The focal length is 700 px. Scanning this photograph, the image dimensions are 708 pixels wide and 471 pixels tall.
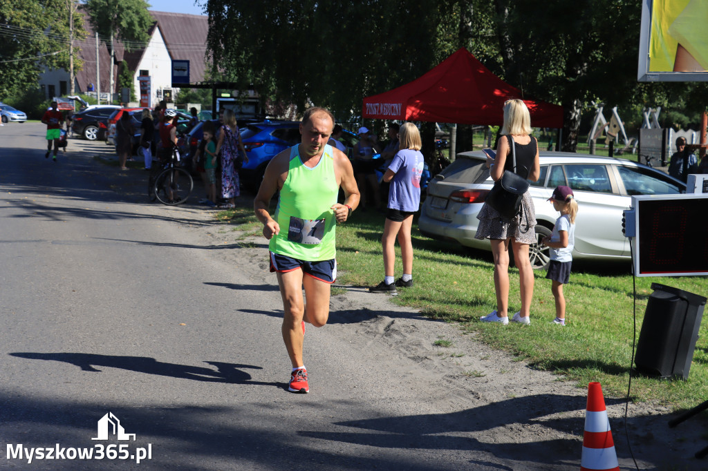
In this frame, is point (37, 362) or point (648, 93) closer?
point (37, 362)

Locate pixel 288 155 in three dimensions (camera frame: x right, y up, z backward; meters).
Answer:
(-0.46, 0.56, -4.87)

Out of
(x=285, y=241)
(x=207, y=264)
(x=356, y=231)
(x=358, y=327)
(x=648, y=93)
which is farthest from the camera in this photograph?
(x=648, y=93)

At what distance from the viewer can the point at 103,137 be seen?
37312 mm

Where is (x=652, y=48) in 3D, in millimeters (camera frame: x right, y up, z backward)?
(2353, 1475, -5496)

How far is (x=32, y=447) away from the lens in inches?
155

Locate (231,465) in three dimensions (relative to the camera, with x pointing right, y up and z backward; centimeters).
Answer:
(-67, -127, -383)

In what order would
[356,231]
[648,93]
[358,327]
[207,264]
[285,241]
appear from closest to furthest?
1. [285,241]
2. [358,327]
3. [207,264]
4. [356,231]
5. [648,93]

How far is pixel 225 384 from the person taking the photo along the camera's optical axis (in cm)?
508

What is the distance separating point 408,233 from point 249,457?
14.3 feet

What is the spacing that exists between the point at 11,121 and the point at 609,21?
60.4 m

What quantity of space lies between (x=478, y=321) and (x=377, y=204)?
8293 millimetres

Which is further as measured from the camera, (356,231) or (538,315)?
(356,231)

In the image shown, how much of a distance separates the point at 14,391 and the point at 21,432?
0.74 meters

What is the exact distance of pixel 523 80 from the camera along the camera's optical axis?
15.2 metres

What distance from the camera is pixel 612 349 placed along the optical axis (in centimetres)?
588

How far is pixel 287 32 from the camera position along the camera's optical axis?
16734mm

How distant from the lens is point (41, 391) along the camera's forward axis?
4766mm

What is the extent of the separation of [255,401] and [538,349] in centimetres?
244

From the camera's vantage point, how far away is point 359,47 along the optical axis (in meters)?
15.3

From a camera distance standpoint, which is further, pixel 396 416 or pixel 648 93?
pixel 648 93

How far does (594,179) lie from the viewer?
1000 cm

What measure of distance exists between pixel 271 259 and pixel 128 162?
2114cm
